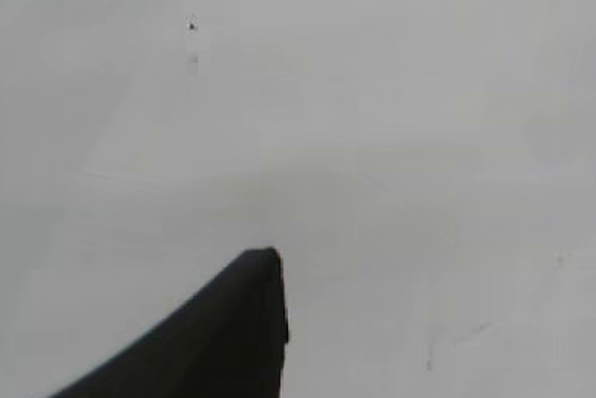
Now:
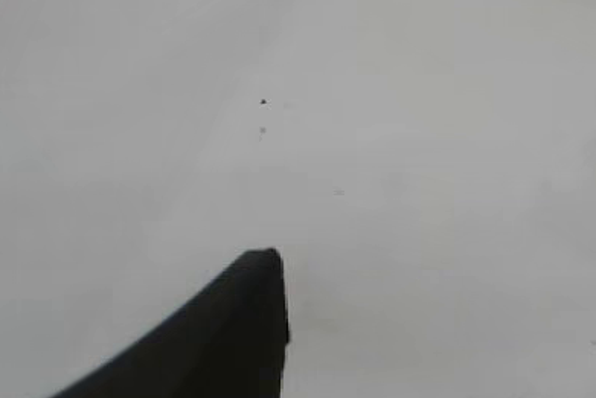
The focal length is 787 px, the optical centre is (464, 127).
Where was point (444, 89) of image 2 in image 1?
out of view
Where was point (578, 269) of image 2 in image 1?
[540, 186]
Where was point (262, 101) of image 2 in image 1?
[190, 27]
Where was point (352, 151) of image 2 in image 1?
[294, 73]
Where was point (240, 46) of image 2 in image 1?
out of view
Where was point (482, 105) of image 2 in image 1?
[431, 15]
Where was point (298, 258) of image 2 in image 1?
[243, 193]
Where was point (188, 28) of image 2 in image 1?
out of view
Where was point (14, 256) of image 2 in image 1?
out of view
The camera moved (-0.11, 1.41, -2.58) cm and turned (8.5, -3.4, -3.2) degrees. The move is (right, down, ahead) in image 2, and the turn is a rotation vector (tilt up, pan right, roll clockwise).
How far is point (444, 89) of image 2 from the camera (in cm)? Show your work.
Same point in image 1: out of view, so can't triangulate
Depth ≈ 42.7 cm
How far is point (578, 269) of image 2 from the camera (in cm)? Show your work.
Same point in image 1: (540, 186)
Lens distortion: small
With the camera's turn undone = (540, 186) rotated by (-8.5, 3.4, 3.2) degrees = (583, 312)
Disparity in y = 312 - 269 = 43 px
Pixels from centre = 312 - 127 = 185 px
Depth = (focal length * move down - pixels from centre * move ahead) / disparity = (787 * 1.41 - 185 * (-2.58)) / 43 = (1109.67 - (-477.3)) / 43 = 1586.97 / 43 = 36.9 cm
